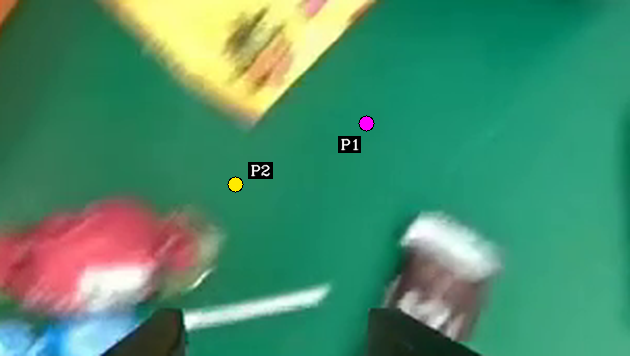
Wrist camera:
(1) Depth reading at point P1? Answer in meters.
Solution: 0.224
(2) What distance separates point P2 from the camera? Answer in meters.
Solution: 0.204
